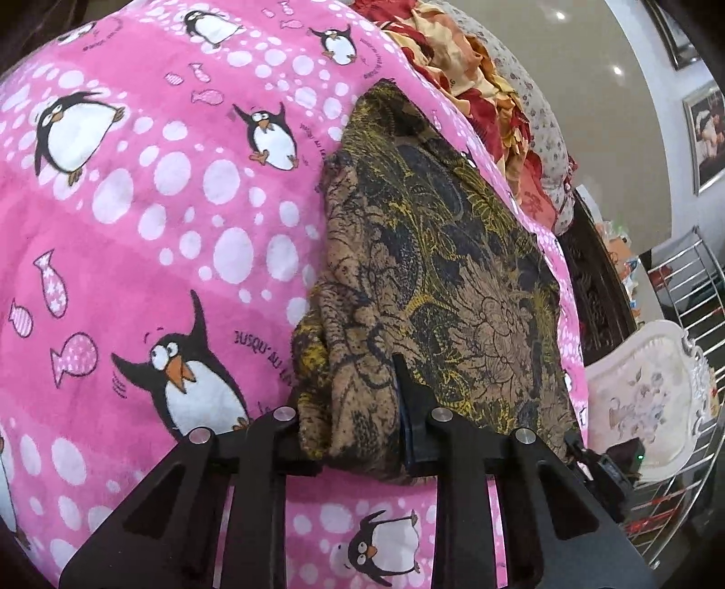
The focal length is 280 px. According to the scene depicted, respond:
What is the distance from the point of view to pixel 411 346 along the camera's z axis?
0.146 meters

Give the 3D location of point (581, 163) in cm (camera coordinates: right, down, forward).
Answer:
(122.0, -72.1, 102.6)

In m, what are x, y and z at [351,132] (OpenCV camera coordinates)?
(-0.005, -0.116, 0.175)

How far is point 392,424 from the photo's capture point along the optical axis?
7.7cm

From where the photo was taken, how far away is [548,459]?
0.172 feet

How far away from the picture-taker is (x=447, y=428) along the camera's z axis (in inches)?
2.79

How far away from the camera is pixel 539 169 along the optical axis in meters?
0.842

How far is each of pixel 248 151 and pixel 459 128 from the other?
262mm

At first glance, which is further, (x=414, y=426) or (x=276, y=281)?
(x=276, y=281)

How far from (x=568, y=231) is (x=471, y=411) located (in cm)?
150.5

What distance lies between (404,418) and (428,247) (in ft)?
0.424

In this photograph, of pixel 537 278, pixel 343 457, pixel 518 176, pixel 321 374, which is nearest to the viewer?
pixel 343 457

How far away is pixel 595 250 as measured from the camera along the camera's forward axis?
3.289 ft

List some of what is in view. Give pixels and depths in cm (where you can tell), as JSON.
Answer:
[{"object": "dark wooden headboard", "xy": [594, 290], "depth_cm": 96.8}, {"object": "white ornate chair", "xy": [644, 399]}, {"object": "pink penguin blanket", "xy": [136, 227], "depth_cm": 7.7}, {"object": "metal rack", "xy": [693, 317]}]

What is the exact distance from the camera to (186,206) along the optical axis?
93mm

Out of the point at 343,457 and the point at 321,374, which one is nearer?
the point at 343,457

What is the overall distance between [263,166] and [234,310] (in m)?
0.078

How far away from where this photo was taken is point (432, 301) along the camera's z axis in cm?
16.7
